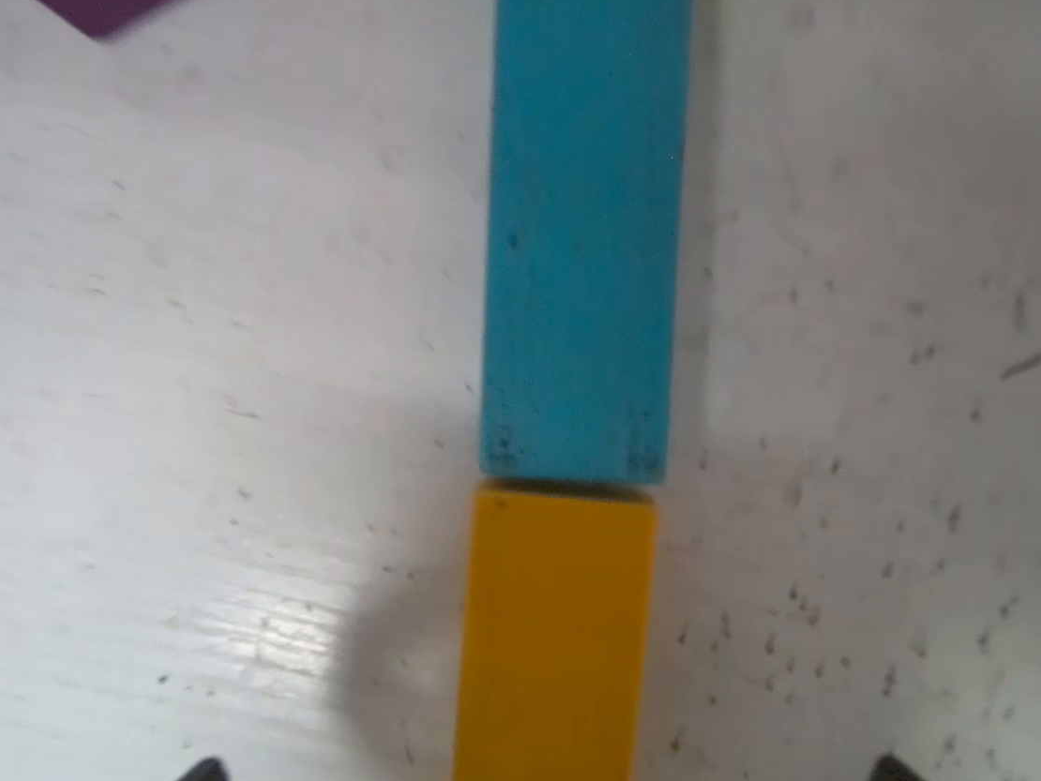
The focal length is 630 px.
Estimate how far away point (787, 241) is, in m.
0.109
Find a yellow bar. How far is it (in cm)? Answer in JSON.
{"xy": [564, 552], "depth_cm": 9.9}
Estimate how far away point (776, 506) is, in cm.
11.2
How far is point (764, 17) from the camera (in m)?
0.107
